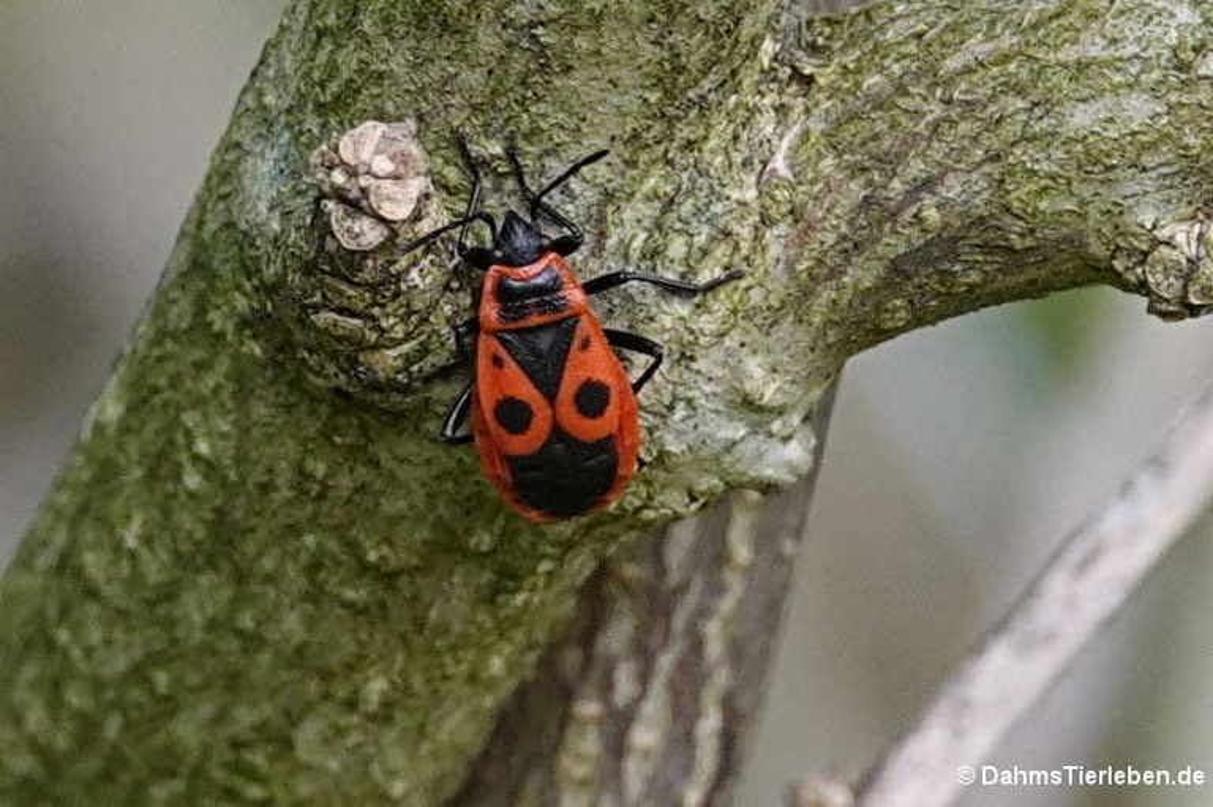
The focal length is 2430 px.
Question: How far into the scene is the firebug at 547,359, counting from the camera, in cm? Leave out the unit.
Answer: 8

